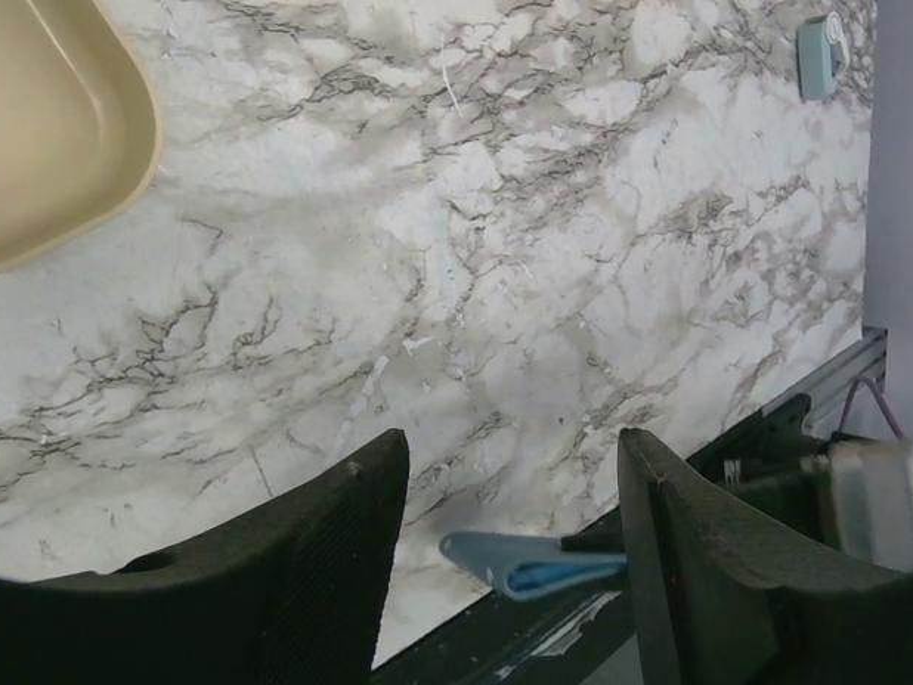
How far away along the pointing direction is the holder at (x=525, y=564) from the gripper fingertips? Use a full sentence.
Looking down the gripper's axis, the fingertips are behind the holder at (x=525, y=564) by 0.025 metres.
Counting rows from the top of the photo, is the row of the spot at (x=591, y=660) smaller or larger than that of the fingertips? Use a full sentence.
The row number is larger for the spot at (x=591, y=660).
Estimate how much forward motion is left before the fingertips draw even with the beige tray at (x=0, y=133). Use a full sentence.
Depth-wise, along the approach, the beige tray at (x=0, y=133) lies in front of the fingers by 0.114 metres.
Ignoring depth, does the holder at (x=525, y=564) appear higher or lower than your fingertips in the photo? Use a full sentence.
In the photo, the holder at (x=525, y=564) appears lower than the fingertips.
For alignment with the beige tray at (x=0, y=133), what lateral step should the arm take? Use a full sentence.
Taken left-right from the claw, the beige tray at (x=0, y=133) is located 0.173 metres left.
